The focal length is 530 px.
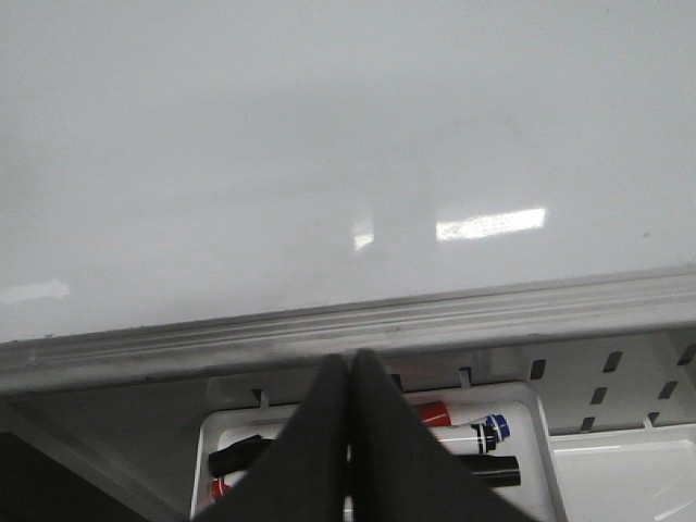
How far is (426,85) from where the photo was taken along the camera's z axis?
6.98 inches

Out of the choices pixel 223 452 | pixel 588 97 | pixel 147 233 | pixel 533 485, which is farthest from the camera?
pixel 223 452

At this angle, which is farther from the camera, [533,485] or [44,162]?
[533,485]

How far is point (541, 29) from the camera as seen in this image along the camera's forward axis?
172mm

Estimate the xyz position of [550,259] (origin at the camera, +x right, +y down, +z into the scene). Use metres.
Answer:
(0.065, 0.003, 0.175)

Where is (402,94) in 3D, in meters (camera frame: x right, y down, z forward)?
(0.017, -0.052, 0.179)

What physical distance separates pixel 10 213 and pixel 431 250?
6.01 inches

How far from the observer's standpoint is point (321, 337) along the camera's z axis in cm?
18.4

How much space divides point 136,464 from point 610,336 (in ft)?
1.143

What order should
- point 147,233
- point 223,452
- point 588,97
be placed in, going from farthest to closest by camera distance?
point 223,452, point 147,233, point 588,97

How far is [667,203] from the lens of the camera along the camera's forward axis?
170mm

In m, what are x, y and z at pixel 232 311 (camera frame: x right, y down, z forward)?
(-0.043, 0.022, 0.189)

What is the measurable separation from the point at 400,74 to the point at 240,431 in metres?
0.245

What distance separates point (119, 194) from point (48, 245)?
33mm

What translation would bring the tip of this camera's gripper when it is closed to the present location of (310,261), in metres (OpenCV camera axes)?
(-0.015, -0.028, 0.069)

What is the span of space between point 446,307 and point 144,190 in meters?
0.114

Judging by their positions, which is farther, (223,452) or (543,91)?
(223,452)

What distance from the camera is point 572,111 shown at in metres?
0.172

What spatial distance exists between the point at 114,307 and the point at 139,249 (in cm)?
2.3

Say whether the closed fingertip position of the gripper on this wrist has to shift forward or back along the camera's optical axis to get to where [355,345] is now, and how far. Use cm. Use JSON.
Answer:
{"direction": "forward", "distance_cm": 6.4}

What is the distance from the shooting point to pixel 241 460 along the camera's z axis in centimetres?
31.4

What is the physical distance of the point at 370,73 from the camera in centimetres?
17.9

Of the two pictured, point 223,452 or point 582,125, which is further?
point 223,452

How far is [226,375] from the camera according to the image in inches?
7.40

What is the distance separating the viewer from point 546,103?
173 millimetres

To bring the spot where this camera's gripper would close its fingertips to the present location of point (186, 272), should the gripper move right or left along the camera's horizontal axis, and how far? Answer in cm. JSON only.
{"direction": "left", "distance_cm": 6.0}

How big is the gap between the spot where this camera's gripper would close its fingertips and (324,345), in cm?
6.6
